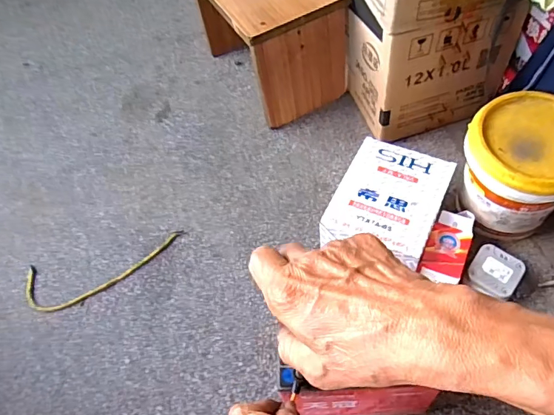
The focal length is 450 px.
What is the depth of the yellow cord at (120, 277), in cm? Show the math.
Edges: (28, 271), (183, 234)
Physical size ≈ 26.6 cm
Size in pixels = √((183 − 28)² + (271 − 234)²) = 159 px
Distance from the camera = focal length × physical size ÷ size in pixels = 450 × 26.6 ÷ 159 = 75.3 cm
